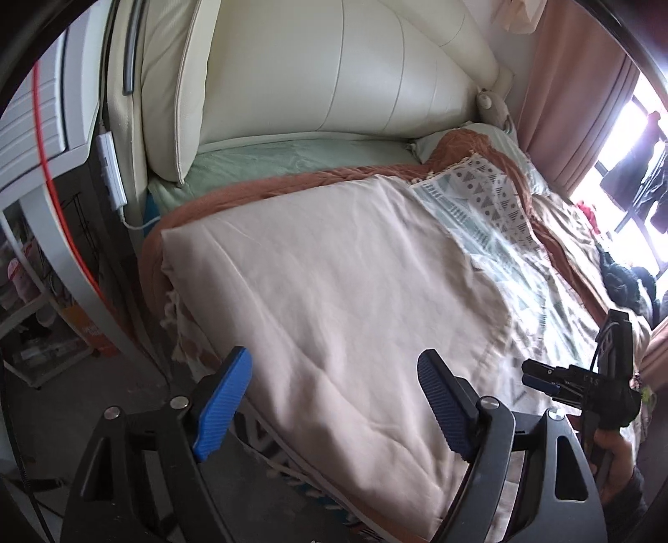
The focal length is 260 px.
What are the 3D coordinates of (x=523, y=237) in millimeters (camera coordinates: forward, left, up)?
(580, -550, 133)

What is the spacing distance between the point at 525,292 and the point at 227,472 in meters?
0.727

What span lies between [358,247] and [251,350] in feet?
0.510

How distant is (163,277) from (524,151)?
5.764 ft

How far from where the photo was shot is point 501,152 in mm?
682

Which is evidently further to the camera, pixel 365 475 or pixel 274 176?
pixel 274 176

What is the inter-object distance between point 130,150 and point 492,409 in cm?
37.9

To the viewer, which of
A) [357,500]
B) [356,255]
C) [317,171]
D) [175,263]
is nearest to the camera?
[357,500]

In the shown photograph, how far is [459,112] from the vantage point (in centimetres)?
76.2

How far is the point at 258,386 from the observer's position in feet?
0.493

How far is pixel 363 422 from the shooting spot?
15.9 centimetres

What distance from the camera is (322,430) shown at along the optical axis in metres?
0.144

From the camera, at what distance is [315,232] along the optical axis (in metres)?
0.241

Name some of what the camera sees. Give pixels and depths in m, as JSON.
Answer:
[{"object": "rust-brown blanket", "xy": [259, 188], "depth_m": 0.320}, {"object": "patterned throw", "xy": [492, 213], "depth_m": 0.581}]

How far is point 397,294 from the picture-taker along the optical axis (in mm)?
256

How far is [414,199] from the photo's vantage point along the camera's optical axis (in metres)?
0.391

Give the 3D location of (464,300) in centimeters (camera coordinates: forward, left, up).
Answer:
(29.4, -16.7, -2.0)
